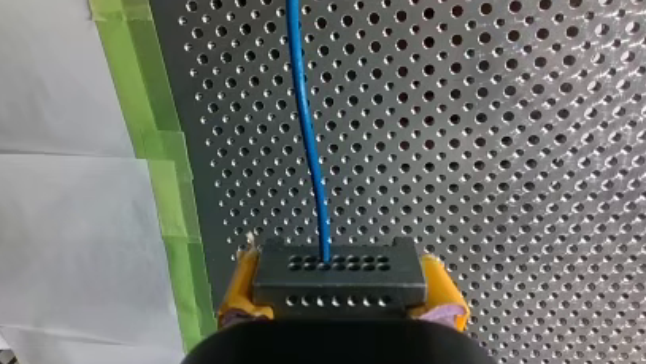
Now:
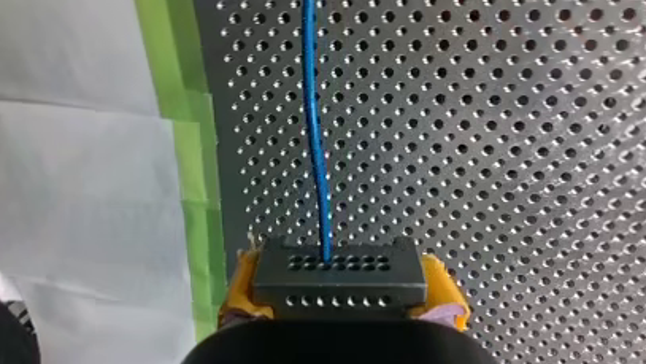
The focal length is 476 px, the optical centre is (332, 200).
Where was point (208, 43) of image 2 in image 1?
[178, 84]
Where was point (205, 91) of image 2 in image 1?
[178, 129]
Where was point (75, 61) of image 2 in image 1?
[46, 109]
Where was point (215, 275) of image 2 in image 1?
[201, 308]
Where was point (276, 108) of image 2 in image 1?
[249, 141]
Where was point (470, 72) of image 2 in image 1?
[431, 94]
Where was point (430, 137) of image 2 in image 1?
[400, 158]
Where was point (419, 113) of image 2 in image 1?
[387, 136]
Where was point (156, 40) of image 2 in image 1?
[125, 84]
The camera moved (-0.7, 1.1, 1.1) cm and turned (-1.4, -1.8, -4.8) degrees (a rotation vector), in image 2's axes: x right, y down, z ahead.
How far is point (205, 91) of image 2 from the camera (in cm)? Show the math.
Same point in image 1: (178, 129)
Lens distortion: small
With the camera's turn undone = (178, 129) rotated by (1.4, 1.8, 4.8) degrees = (201, 106)
Shift in y = 106 - 91 = 15 px
Pixels from centre = 106 - 200 = -94 px
Depth = (focal length · move down - pixels from centre · move ahead) / shift = (476 · 1.1 - (-94) · 1.1) / 15 = (523.6 - (-103.4)) / 15 = 627 / 15 = 41.8 cm
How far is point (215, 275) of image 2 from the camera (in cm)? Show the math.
Same point in image 1: (201, 308)
Lens distortion: small
With the camera's turn undone = (201, 308) rotated by (1.4, 1.8, 4.8) degrees = (210, 284)
Shift in y = 284 - 275 = 9 px, too small to triangulate
Estimated depth ≈ 50.7 cm
